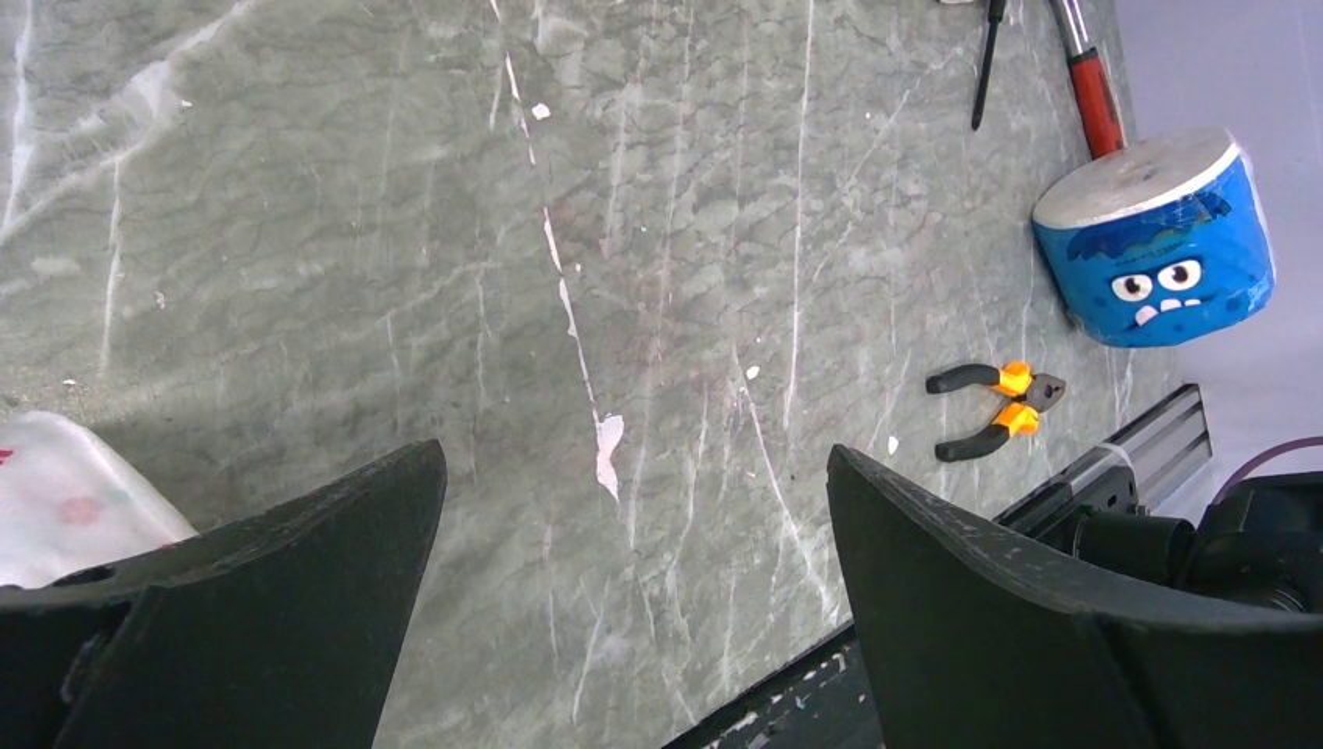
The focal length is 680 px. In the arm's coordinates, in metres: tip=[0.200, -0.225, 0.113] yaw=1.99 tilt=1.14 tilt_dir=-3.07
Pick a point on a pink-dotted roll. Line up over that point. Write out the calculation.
Pink-dotted roll: pixel (63, 500)
Spot straight below the gripper: (465, 462)
Offset right in the picture ≈ -0.104 m
Offset up in the picture ≈ -0.012 m
Picture right, in the arm's axes = (cos(yaw), sin(yaw)) = (cos(1.99), sin(1.99)) = (-0.407, 0.913)
Picture up, in the arm's axes = (-sin(yaw), cos(yaw)) = (-0.913, -0.407)
Move = offset right * picture right + offset up * picture up = -0.104 * (-0.407, 0.913) + (-0.012) * (-0.913, -0.407) = (0.053, -0.090) m
Target = tip + move = (0.200, -0.225) + (0.053, -0.090) = (0.253, -0.315) m
Distance to move = sqrt(0.053^2 + (-0.090)^2) = 0.104 m
Already lined up (within 0.02 m)? 0.104 >= 0.02, so no
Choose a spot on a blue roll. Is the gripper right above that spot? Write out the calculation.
Blue roll: pixel (1163, 250)
Spot straight below the gripper: (465, 462)
Offset right in the picture ≈ 0.388 m
Offset up in the picture ≈ 0.132 m
Picture right, in the arm's axes = (cos(yaw), sin(yaw)) = (cos(1.99), sin(1.99)) = (-0.407, 0.913)
Picture up, in the arm's axes = (-sin(yaw), cos(yaw)) = (-0.913, -0.407)
Move = offset right * picture right + offset up * picture up = 0.388 * (-0.407, 0.913) + 0.132 * (-0.913, -0.407) = (-0.278, 0.301) m
Target = tip + move = (0.200, -0.225) + (-0.278, 0.301) = (-0.078, 0.076) m
Distance to move = sqrt((-0.278)^2 + 0.301^2) = 0.410 m
Lined up (within 0.02 m)? 0.410 >= 0.02, so no
